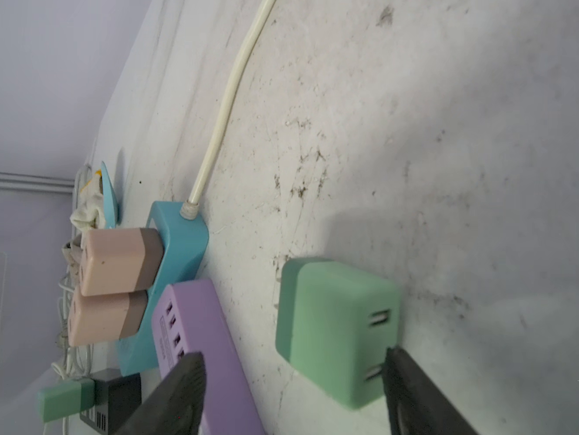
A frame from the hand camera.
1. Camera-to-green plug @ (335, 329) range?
10.9 centimeters.
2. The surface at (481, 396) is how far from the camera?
10.0 centimeters.
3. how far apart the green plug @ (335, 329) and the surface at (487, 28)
11.3 centimeters.
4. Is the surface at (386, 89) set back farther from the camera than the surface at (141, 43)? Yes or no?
No.
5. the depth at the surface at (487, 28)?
9.8 centimeters.
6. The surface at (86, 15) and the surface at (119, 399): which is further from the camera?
The surface at (86, 15).
